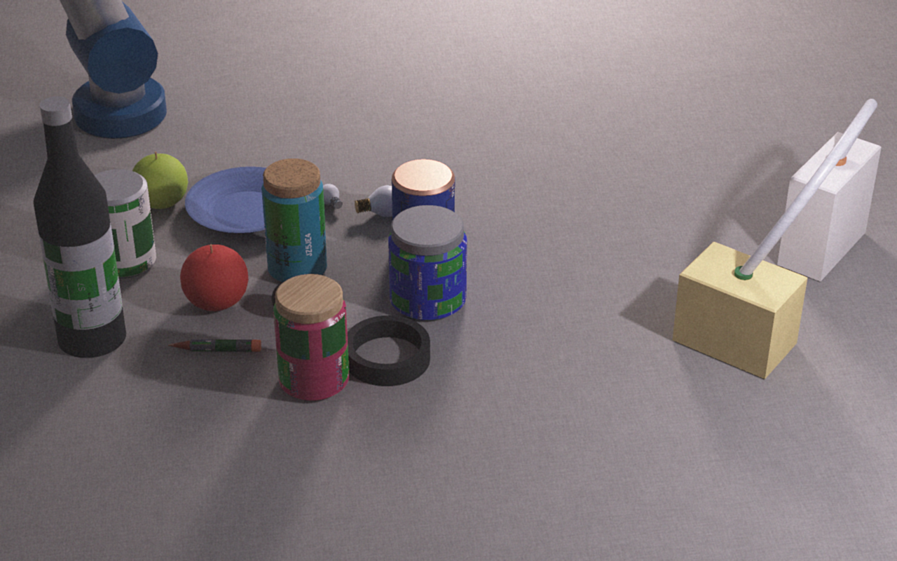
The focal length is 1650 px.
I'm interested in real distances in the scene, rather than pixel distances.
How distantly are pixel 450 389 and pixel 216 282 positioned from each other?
0.960 ft

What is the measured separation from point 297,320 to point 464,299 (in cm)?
25.8

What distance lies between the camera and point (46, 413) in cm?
174.7

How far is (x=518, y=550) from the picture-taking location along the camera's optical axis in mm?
1588

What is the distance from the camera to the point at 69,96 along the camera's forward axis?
228.1 centimetres

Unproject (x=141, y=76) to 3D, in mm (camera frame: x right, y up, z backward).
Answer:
(-401, 267, -2161)

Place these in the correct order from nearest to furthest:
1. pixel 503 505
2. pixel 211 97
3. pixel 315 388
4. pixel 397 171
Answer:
pixel 503 505 < pixel 315 388 < pixel 397 171 < pixel 211 97

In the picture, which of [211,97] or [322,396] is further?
[211,97]

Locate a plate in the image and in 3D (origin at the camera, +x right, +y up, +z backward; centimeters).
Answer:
(228, 200), at (-27.5, 10.0, -206.6)

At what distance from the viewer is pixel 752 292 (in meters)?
1.764

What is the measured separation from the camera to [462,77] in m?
2.326

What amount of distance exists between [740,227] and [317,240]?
20.70 inches

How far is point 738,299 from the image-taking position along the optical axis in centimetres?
176.0

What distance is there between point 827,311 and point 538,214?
378mm

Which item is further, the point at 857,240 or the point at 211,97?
the point at 211,97

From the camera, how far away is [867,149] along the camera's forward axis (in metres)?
1.937

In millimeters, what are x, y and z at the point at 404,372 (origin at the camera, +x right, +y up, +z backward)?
(-47, -98, -1777)

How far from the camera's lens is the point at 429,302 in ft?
6.083

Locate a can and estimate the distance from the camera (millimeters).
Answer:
(129, 221), 1894 millimeters
